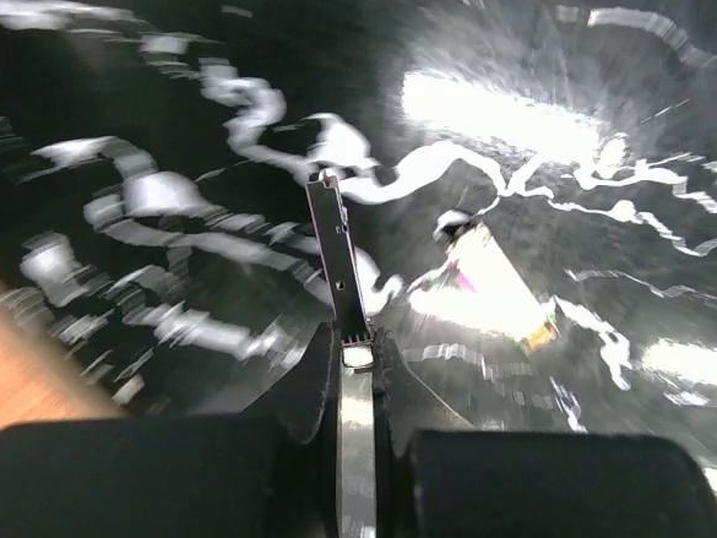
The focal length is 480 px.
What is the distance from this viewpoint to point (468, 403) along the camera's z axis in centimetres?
18.8

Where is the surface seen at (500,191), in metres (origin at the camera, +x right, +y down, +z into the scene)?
(0.047, -0.026, 0.158)

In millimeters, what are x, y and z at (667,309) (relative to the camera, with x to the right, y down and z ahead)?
(115, 15, 174)

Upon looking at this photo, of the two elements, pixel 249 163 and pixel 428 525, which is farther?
pixel 249 163

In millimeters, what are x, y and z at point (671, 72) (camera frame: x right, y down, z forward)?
(97, -61, 146)

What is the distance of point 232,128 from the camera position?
0.151 meters

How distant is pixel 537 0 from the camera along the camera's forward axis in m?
0.139

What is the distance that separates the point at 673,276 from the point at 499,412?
0.082 m

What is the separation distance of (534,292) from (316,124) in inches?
3.77

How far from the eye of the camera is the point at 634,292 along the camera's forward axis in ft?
0.562

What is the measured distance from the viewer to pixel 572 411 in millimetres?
189

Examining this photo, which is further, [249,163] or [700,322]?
[700,322]

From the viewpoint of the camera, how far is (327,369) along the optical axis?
0.109 m

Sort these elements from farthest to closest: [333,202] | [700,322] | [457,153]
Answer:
[700,322] > [457,153] > [333,202]

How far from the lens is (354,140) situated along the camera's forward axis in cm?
15.3

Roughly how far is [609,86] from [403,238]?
0.080m

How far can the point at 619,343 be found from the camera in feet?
0.586

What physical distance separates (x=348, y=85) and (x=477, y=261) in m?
0.072

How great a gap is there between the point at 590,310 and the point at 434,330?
58 mm

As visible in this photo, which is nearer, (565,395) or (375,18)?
(375,18)

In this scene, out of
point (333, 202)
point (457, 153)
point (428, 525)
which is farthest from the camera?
point (457, 153)

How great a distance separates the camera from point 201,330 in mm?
176

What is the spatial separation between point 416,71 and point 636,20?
0.067m
